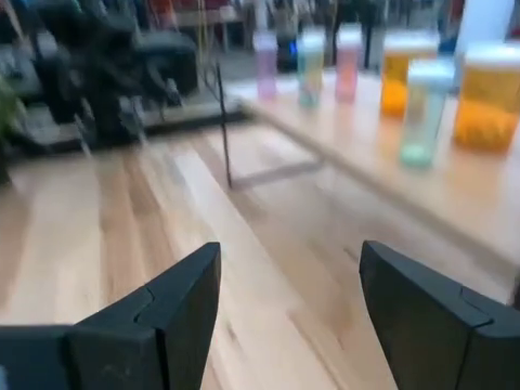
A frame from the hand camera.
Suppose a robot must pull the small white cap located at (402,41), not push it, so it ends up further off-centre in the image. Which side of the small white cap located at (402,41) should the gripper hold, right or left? right
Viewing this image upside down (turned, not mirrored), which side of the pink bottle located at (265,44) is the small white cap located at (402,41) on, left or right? left
